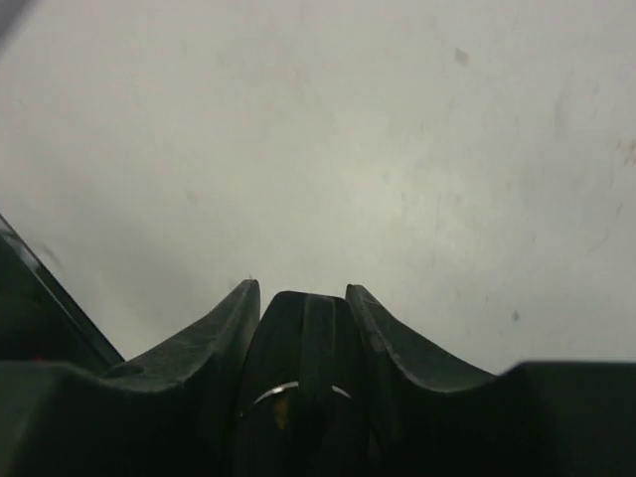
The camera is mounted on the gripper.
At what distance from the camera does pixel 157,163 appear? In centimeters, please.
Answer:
37.2 cm
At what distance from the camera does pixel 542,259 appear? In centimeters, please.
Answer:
28.3 cm
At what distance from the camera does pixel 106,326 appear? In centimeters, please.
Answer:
36.4 cm
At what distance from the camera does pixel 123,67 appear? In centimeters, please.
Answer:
39.5 cm
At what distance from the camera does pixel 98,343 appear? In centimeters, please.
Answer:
36.0 cm
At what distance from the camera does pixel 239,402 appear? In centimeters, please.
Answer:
9.1 cm
